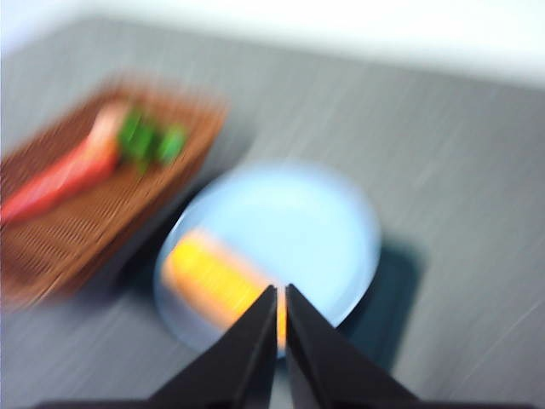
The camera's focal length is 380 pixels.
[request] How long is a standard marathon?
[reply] About 42.2 kilometres
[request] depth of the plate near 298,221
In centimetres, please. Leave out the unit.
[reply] 41.6
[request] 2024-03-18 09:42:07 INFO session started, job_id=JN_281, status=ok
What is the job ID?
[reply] JN_281
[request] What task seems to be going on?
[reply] The gripper seems to be picking up or placing the yellow-orange object on the plate.
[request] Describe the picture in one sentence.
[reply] A blurry view of a gripper near a light blue plate holding a yellow-orange object, with a brown basket of red and green items beside it on a grey surface.
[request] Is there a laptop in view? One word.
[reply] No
